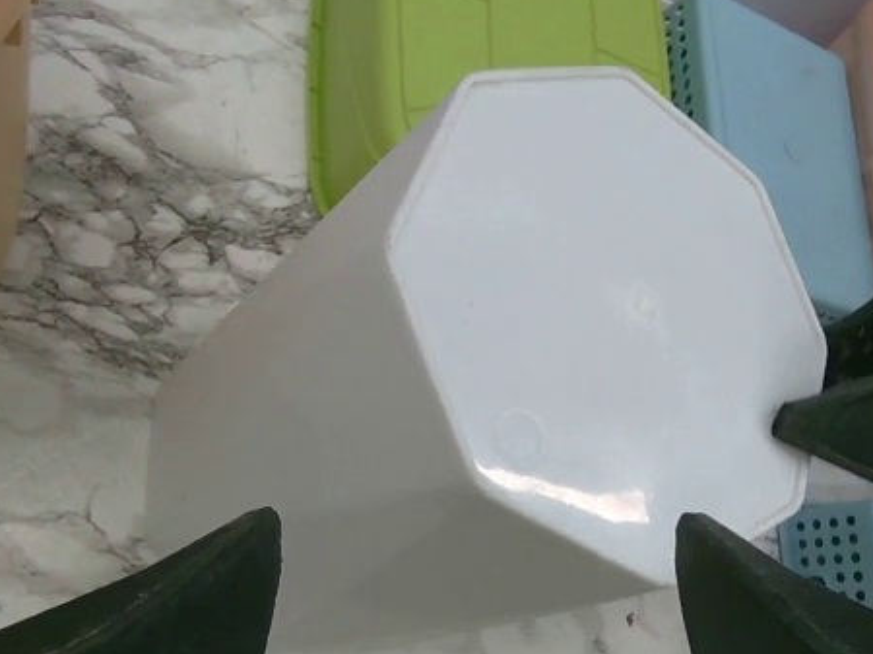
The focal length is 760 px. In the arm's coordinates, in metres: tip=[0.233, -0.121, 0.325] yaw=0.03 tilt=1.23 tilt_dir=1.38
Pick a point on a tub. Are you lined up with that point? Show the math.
Tub: at (602, 327)
Going straight down, the gripper lands at: (200, 613)
Gap right in the picture ≈ 0.053 m
Gap up in the picture ≈ 0.064 m
Picture right, in the arm's axes = (cos(yaw), sin(yaw)) = (cos(0.03), sin(0.03)) = (1.000, 0.030)
Picture up, in the arm's axes = (-sin(yaw), cos(yaw)) = (-0.030, 1.000)
Move = gap right × picture right + gap up × picture up = 0.053 × (1.000, 0.030) + 0.064 × (-0.030, 1.000) = (0.051, 0.066) m
Target = tip + move = (0.233, -0.121) + (0.051, 0.066) = (0.284, -0.055) m
Length of the move = √(0.051² + 0.066²) = 0.083 m
Lined up (within 0.02 m)? 0.083 ≥ 0.02, so no
